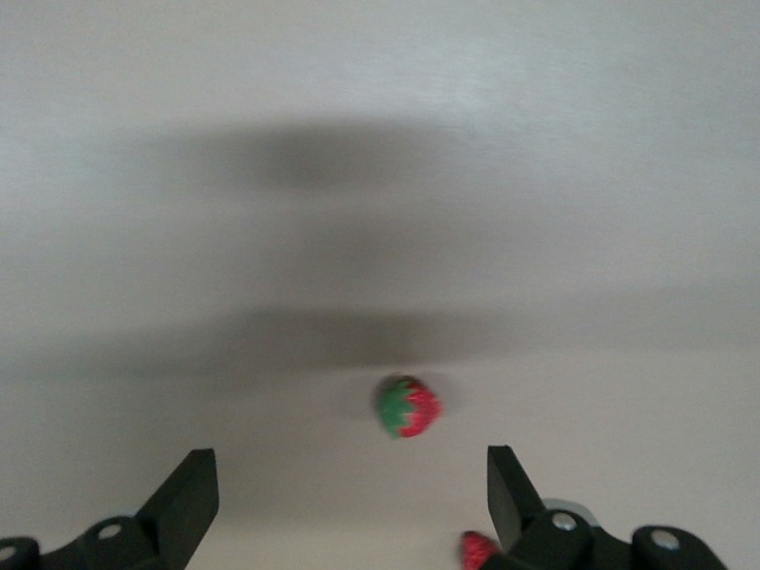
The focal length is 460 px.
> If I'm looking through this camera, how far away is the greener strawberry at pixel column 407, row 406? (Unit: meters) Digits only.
0.253
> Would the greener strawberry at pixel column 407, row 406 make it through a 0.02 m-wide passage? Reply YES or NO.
NO
